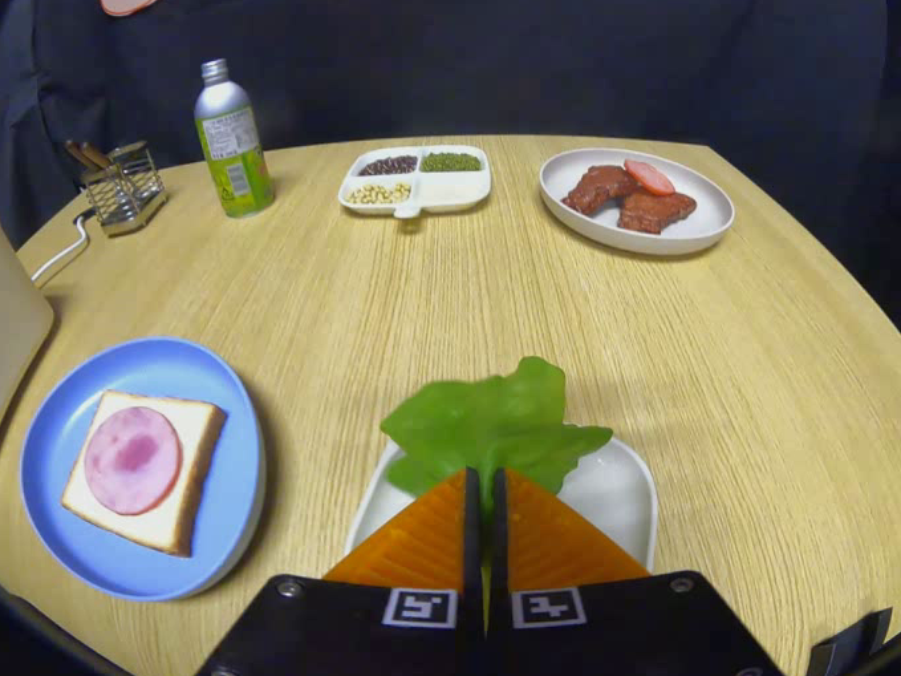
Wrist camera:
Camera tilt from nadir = 42°
